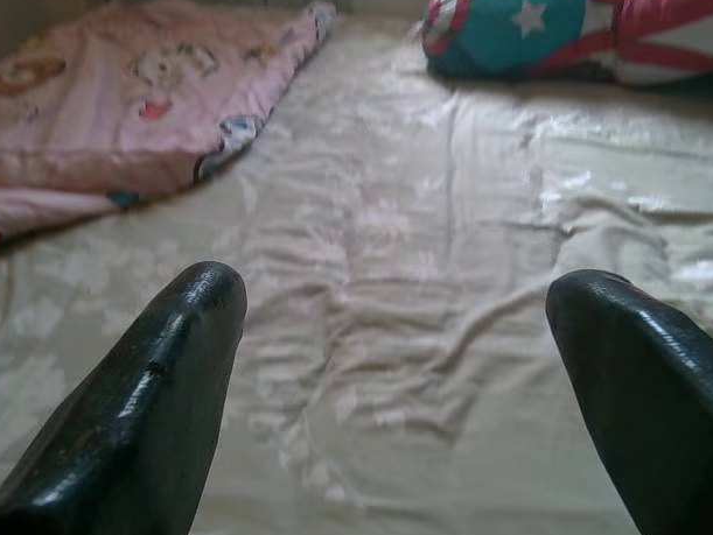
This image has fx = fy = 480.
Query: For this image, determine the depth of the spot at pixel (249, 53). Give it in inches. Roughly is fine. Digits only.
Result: 41
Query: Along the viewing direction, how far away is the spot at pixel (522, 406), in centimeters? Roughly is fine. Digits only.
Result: 45
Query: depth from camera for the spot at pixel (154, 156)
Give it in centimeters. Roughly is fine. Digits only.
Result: 66
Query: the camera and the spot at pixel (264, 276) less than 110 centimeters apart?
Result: yes
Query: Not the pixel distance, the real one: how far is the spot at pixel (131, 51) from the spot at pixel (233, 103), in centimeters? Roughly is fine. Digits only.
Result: 38
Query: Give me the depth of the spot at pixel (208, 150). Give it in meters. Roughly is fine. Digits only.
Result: 0.70
